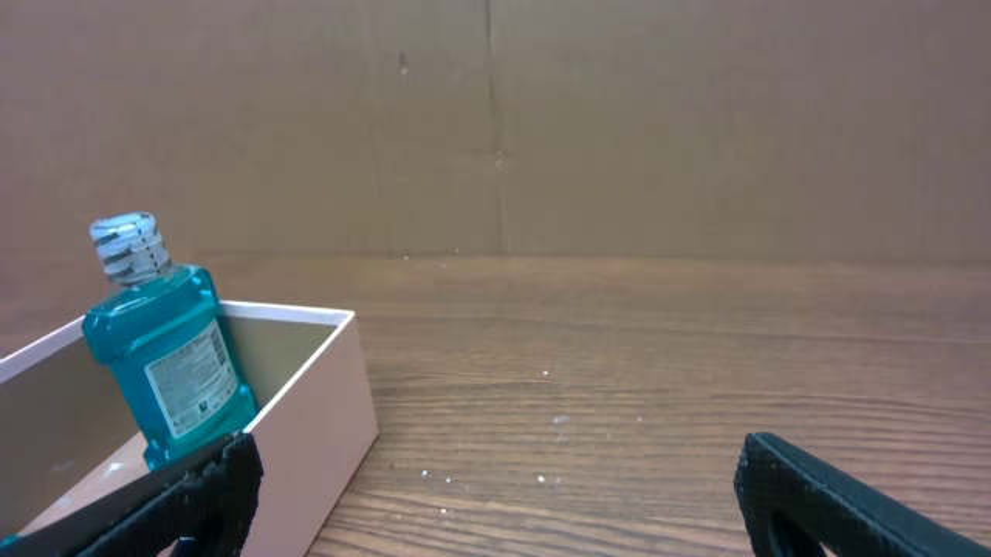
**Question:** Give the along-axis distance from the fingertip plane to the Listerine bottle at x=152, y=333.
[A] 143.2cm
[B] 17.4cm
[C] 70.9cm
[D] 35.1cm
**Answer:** B

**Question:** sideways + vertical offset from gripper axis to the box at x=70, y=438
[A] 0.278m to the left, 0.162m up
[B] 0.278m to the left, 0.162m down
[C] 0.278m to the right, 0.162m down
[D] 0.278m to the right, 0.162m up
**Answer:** B

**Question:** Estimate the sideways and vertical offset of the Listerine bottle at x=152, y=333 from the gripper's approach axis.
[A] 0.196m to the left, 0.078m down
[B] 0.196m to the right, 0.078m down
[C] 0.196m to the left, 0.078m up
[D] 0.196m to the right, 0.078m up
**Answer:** A

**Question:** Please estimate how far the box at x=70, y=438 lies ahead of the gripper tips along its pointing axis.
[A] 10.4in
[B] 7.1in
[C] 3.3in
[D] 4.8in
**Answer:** B

